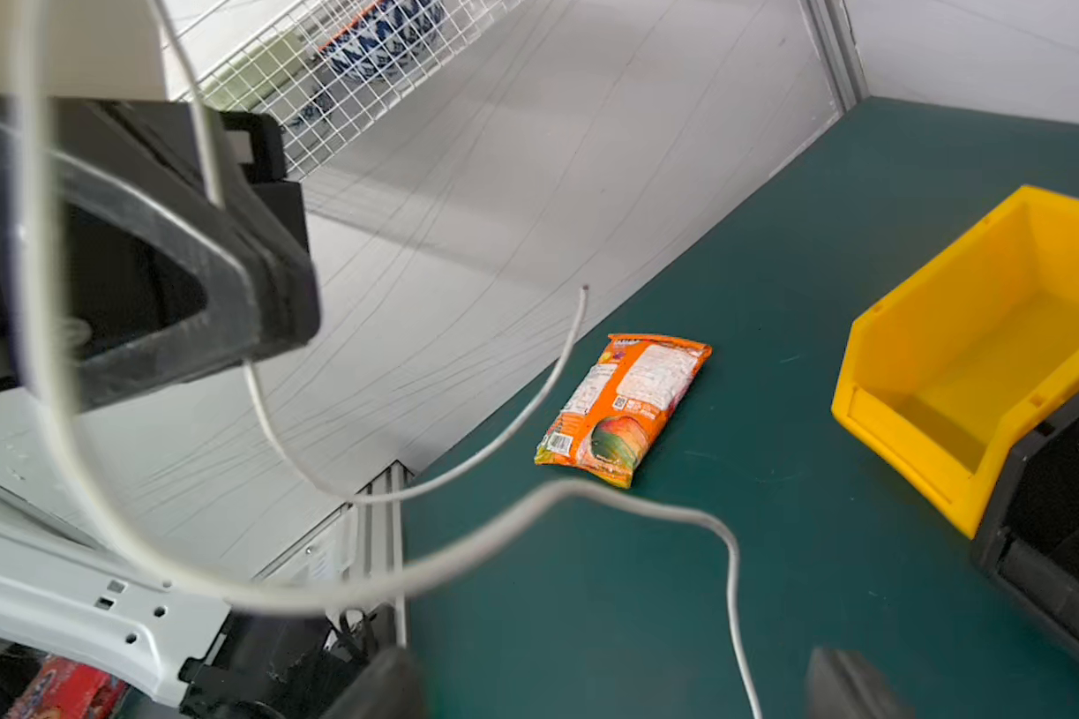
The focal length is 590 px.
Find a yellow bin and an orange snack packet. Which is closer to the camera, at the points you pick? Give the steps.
Yellow bin: at (1054, 284), depth ≈ 39.6 cm
Orange snack packet: at (618, 409), depth ≈ 54.9 cm
Depths: 39.6 < 54.9
Closer to the camera: yellow bin
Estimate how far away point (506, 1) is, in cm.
48.4
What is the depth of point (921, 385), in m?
0.405
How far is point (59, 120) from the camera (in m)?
0.119
